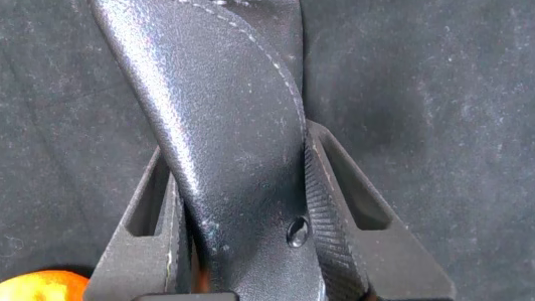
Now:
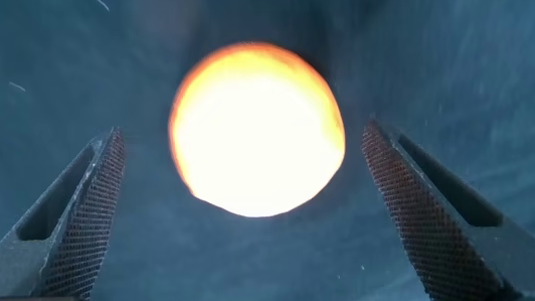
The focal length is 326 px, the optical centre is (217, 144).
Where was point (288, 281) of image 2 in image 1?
out of view
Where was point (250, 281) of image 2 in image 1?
out of view
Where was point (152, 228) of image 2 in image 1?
out of view
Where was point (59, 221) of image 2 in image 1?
on the gripper
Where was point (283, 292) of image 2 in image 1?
out of view
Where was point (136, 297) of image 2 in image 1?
out of view
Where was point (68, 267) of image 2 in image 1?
on the gripper
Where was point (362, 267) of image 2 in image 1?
out of view
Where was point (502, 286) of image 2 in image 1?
on the gripper
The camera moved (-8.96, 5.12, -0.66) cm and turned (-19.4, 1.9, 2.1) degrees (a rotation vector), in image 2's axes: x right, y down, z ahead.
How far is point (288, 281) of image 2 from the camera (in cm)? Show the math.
In image 1: out of view, so can't triangulate
Depth: about 24.4 cm
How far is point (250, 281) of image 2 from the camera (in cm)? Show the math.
In image 1: out of view, so can't triangulate
Depth: about 23.6 cm
